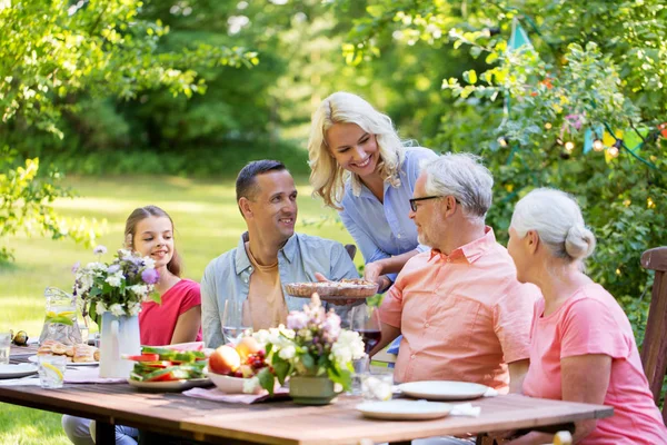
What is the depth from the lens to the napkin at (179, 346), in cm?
326.2
